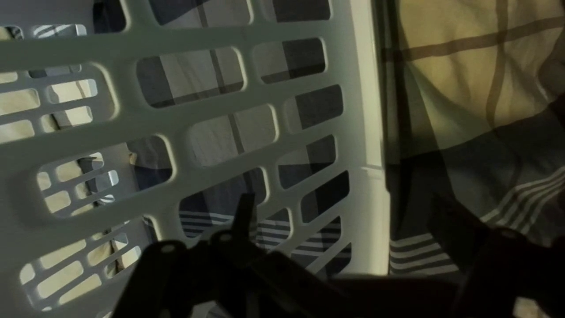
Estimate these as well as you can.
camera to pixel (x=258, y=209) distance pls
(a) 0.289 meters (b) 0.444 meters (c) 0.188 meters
(c) 0.188 meters
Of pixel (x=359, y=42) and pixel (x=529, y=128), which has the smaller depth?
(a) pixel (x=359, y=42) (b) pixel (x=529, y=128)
(a) pixel (x=359, y=42)
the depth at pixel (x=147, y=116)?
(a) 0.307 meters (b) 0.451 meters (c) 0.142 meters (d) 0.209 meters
(c) 0.142 meters
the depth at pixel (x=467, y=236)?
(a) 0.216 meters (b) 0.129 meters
(b) 0.129 meters
